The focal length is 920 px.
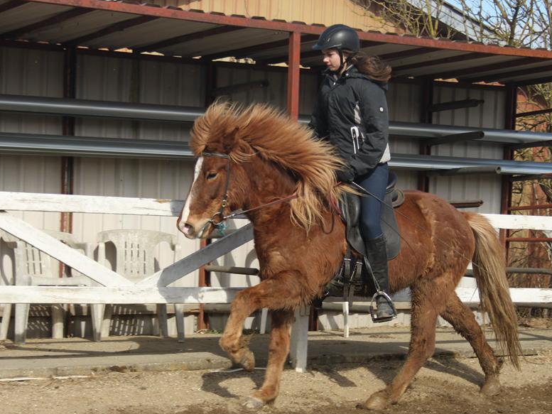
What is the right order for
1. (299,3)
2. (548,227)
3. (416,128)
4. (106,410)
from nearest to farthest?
(106,410) < (548,227) < (416,128) < (299,3)

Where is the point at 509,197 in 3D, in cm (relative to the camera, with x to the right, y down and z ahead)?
(305, -13, 1194)

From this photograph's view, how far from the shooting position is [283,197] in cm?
633

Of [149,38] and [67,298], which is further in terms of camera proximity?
[149,38]

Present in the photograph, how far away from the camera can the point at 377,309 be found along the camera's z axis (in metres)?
6.59

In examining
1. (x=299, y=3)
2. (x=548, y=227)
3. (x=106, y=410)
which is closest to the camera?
(x=106, y=410)

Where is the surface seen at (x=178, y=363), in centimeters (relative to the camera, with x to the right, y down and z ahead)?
(-78, 126, 735)

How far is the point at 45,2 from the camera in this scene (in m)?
7.18

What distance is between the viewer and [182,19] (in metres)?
7.72

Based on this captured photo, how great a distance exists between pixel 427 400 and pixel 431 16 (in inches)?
356

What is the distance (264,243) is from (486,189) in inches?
243

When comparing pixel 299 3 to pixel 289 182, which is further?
pixel 299 3

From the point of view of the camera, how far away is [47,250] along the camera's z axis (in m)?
6.60

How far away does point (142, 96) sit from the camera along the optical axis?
9.90 metres

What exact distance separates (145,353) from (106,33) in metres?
3.10

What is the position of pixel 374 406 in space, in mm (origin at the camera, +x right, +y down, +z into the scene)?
(702, 1429, 6533)

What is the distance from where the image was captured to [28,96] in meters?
9.11

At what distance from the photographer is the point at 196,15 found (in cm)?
771

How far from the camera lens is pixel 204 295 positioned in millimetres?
7181

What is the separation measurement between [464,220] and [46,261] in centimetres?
414

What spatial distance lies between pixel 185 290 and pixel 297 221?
127 centimetres

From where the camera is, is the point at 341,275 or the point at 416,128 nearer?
the point at 341,275

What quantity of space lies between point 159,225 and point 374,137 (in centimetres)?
403
